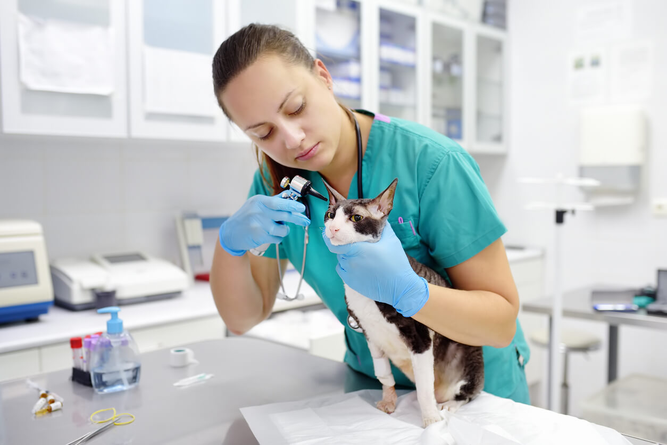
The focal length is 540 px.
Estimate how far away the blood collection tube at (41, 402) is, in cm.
99.0
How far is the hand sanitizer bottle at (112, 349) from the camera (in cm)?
109.8
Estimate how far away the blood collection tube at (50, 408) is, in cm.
98.9
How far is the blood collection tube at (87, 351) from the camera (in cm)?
112.7
